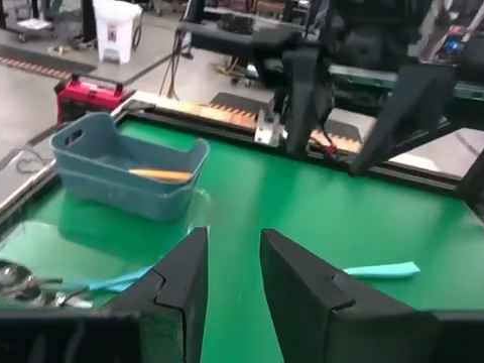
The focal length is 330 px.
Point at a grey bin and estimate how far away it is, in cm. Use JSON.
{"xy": [132, 176], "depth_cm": 40.2}
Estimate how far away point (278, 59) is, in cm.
26.5
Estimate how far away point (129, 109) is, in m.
0.723
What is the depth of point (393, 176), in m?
0.662
